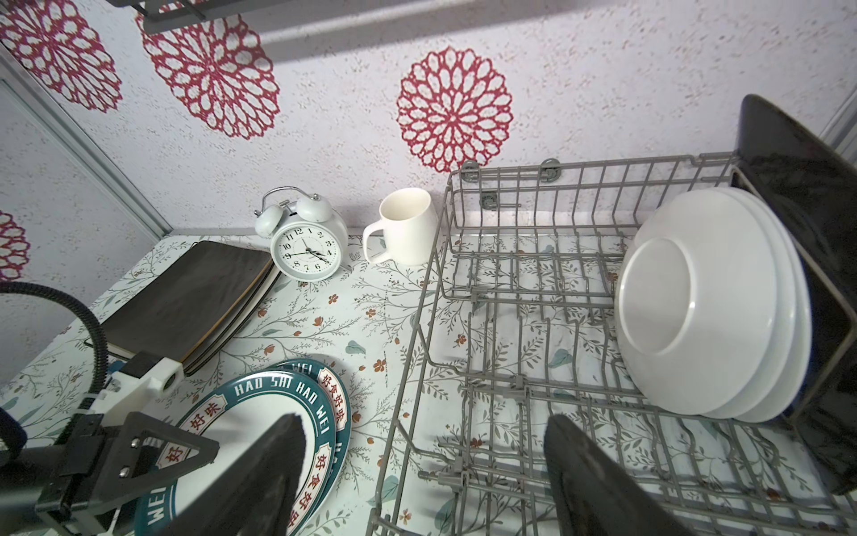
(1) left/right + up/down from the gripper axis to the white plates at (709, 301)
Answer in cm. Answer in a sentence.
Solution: To line the gripper up with the white plates at (709, 301) in its own frame, it should move 20.3 centimeters to the right and 3.2 centimeters down.
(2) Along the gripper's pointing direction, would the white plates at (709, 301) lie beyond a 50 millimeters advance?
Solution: yep
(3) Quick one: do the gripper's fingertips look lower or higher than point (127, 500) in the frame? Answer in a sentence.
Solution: The gripper's fingertips are higher in the frame.
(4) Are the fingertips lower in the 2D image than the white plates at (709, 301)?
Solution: Yep.
